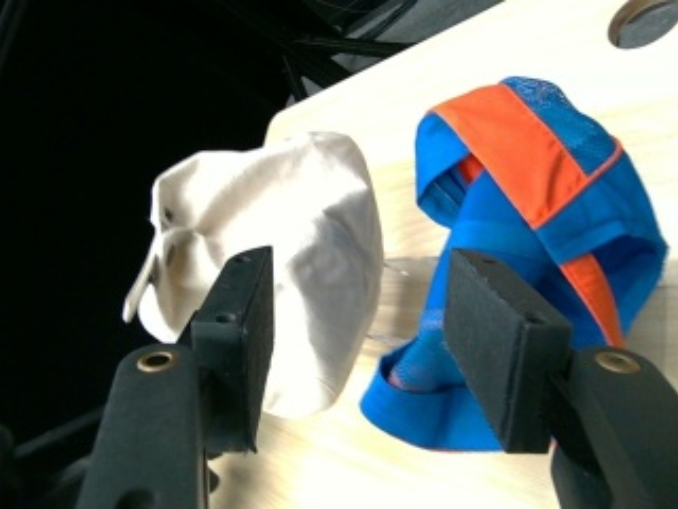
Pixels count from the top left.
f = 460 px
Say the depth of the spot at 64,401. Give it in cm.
117.2 centimeters
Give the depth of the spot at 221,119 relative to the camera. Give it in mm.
1493 millimeters
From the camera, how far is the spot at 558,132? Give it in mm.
205 millimeters
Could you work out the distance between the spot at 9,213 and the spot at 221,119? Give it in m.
0.676 meters
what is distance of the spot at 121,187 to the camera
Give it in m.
1.271 meters
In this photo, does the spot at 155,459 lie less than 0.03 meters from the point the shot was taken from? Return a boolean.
false
